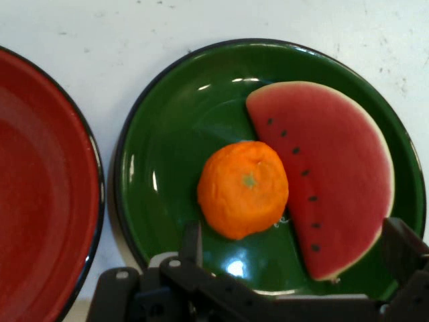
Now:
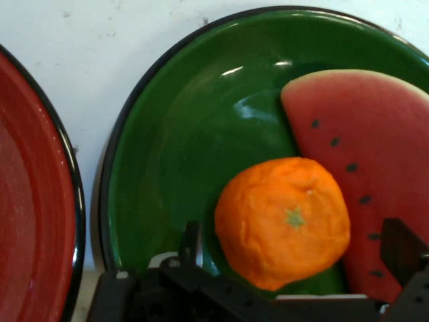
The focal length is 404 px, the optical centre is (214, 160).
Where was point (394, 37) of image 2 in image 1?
[328, 58]
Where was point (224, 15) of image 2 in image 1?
[202, 46]
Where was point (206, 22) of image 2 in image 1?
[189, 52]
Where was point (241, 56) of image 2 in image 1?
[215, 75]
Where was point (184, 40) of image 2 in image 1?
[171, 65]
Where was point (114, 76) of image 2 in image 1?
[122, 92]
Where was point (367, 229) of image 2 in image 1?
[308, 193]
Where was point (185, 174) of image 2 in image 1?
[175, 160]
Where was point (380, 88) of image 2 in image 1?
[312, 93]
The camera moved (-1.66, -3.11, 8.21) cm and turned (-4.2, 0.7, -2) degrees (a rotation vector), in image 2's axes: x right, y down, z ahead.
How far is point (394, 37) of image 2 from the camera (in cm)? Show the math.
In image 1: (328, 58)
Lens distortion: small
With the camera's turn undone = (328, 58) rotated by (4.2, -0.7, 2) degrees = (329, 30)
Parallax in x = 329 - 394 = -65 px
Pixels from centre = 329 - 214 = 115 px
Depth = (focal length * move right - pixels from centre * move ahead) / parallax = (404 * (-1.66) - 115 * 8.21) / (-65) = (-670.64 - 944.15) / (-65) = -1614.79 / (-65) = 24.8 cm
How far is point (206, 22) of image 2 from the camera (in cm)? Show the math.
In image 1: (189, 52)
Lens distortion: small
With the camera's turn undone = (189, 52) rotated by (4.2, -0.7, 2) degrees = (188, 19)
Parallax in x = 188 - 206 = -18 px
Pixels from centre = 188 - 214 = -26 px
Depth = (focal length * move right - pixels from centre * move ahead) / parallax = (404 * (-1.66) - (-26) * 8.21) / (-18) = (-670.64 - (-213.46)) / (-18) = -457.18 / (-18) = 25.4 cm
